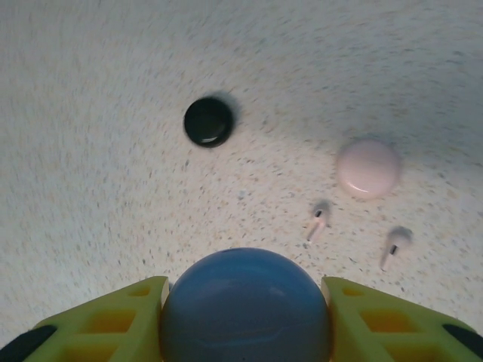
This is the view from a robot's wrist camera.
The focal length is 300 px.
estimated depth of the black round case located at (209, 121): 273 millimeters
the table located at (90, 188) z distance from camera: 315 millimeters
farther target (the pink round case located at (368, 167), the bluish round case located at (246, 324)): the pink round case
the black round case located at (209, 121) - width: 47 millimeters
